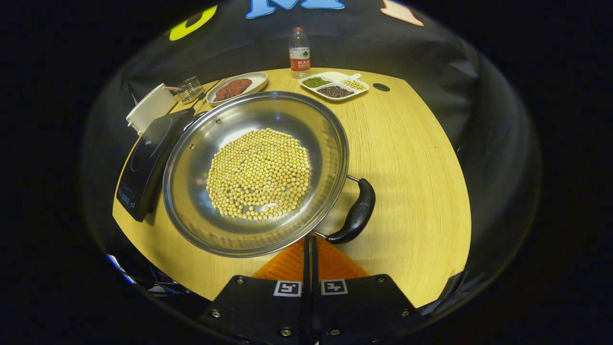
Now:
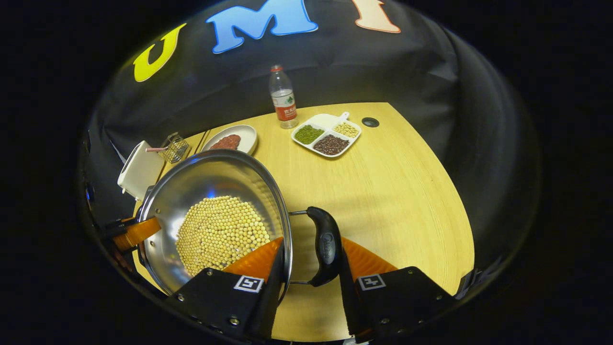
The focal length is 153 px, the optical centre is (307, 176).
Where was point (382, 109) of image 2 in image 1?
[397, 82]
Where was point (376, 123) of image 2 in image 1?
[387, 89]
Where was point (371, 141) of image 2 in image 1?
[377, 99]
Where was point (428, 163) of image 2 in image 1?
[432, 131]
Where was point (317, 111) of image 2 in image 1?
[330, 70]
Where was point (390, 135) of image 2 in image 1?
[398, 100]
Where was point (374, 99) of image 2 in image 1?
[391, 74]
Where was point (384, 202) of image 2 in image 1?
[378, 147]
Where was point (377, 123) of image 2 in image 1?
[388, 89]
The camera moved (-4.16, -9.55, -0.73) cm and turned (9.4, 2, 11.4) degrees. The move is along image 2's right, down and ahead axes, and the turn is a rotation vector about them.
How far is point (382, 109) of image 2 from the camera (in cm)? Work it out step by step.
In image 1: (397, 82)
Lens distortion: too large to triangulate
Estimated depth ≈ 46.1 cm
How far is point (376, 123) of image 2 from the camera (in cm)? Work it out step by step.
In image 1: (387, 89)
Lens distortion: too large to triangulate
Estimated depth ≈ 41.1 cm
